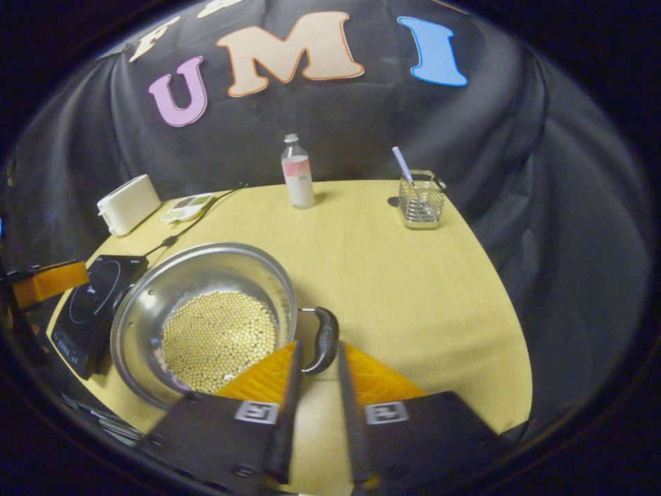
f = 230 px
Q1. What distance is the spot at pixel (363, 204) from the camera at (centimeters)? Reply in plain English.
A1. The distance between the lens and the spot at pixel (363, 204) is 50.6 cm.

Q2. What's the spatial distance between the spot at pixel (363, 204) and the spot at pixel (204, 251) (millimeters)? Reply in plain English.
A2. The Euclidean distance from the spot at pixel (363, 204) to the spot at pixel (204, 251) measures 362 mm.

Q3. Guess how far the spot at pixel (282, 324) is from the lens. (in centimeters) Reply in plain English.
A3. Seen from the camera, the spot at pixel (282, 324) lies at a depth of 24.0 cm.

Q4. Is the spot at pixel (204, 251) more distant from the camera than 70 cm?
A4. no

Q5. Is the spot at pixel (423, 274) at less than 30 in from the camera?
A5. yes

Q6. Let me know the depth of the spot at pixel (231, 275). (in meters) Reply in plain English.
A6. The range from the camera to the spot at pixel (231, 275) is 0.297 m.

